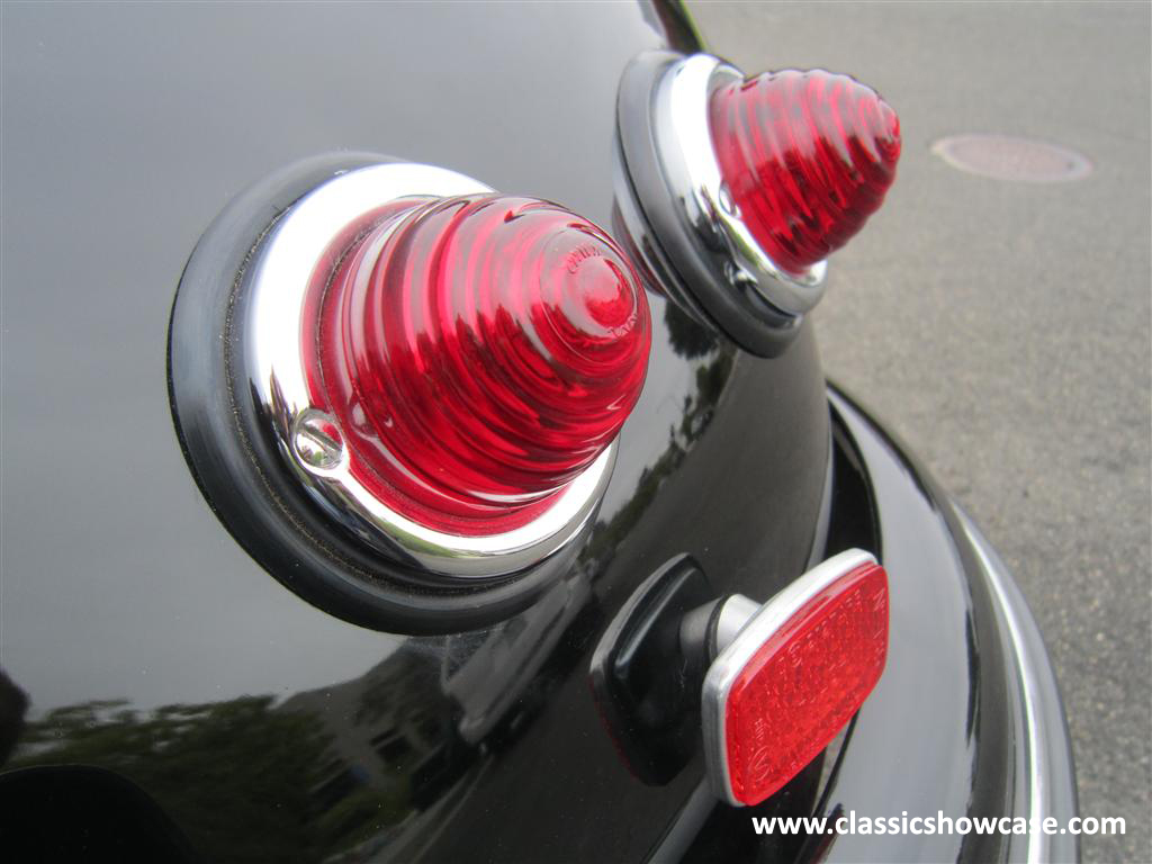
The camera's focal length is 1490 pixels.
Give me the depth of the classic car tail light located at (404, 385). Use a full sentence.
From the lens, the classic car tail light located at (404, 385) is about 300 millimetres away.
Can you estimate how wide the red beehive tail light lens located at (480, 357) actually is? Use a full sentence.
Measured across, the red beehive tail light lens located at (480, 357) comes to 69 millimetres.
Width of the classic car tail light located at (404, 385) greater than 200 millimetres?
No.
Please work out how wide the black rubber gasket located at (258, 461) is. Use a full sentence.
Side to side, the width of the black rubber gasket located at (258, 461) is about 89 millimetres.
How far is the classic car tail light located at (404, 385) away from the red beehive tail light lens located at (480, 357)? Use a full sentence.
The direct distance between the classic car tail light located at (404, 385) and the red beehive tail light lens located at (480, 357) works out to 17 millimetres.
